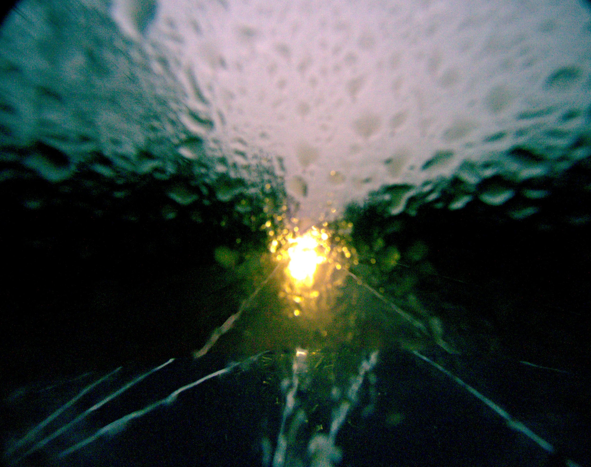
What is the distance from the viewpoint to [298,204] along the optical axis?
4908 cm

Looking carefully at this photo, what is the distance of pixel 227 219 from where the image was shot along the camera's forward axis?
1116 inches

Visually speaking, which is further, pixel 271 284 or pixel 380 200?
pixel 380 200

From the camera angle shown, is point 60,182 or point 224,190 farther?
point 224,190

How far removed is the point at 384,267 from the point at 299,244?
15.8m

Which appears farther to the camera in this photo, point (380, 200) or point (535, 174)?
point (380, 200)

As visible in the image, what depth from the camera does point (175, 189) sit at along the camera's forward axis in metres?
20.5

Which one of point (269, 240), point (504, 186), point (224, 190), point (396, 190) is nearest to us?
point (504, 186)

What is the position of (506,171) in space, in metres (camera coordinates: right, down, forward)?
(17.54, -5.12, 17.77)

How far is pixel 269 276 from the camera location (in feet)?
32.2

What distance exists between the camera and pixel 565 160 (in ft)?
51.5

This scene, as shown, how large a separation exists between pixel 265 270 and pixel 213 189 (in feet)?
60.2

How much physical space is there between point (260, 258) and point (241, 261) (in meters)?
2.95

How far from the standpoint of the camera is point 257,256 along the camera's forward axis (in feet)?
72.0

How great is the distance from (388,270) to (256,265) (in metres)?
7.89

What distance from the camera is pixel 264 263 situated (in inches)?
615

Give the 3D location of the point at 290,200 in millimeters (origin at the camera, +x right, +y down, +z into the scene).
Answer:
(-983, -6473, 43831)

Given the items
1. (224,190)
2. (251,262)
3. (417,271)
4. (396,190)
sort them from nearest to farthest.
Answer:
(417,271) → (251,262) → (224,190) → (396,190)

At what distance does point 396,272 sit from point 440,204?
703 inches

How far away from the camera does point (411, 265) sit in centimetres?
1250

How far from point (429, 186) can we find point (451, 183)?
2.40 meters

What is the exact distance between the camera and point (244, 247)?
3416 cm

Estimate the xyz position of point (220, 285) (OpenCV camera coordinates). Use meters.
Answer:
(-2.90, 1.99, 8.50)
